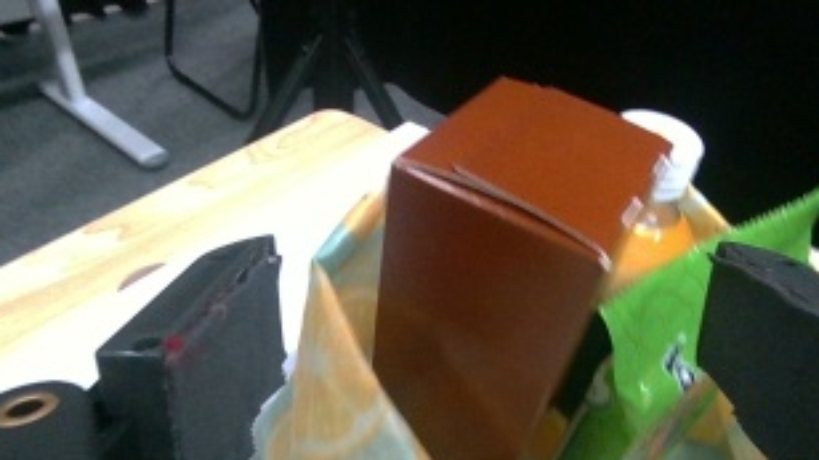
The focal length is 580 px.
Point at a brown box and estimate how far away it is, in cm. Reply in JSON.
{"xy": [514, 187], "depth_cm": 11.6}
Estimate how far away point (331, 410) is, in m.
0.140
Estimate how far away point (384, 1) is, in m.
1.430
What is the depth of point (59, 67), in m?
1.426
